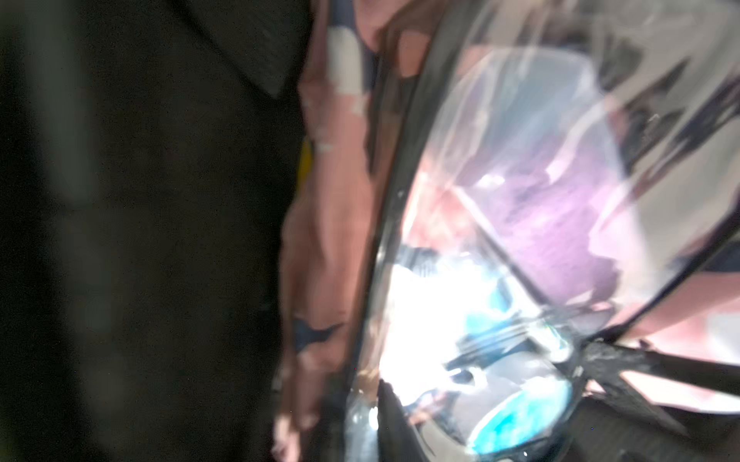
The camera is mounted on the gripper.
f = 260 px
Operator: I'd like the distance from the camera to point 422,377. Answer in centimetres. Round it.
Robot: 10 centimetres
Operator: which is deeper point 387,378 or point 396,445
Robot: point 387,378
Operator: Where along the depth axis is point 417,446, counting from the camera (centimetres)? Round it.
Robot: 6 centimetres
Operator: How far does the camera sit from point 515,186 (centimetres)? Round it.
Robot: 7 centimetres
